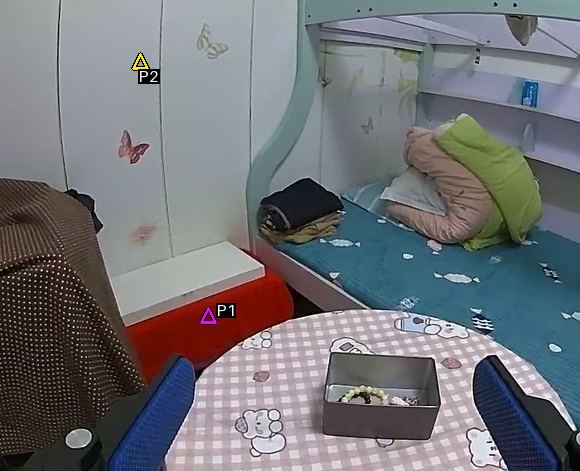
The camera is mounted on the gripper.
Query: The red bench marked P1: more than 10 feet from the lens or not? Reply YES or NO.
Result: NO
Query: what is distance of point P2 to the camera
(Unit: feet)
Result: 4.1 feet
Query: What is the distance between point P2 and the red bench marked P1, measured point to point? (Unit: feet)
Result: 3.2 feet
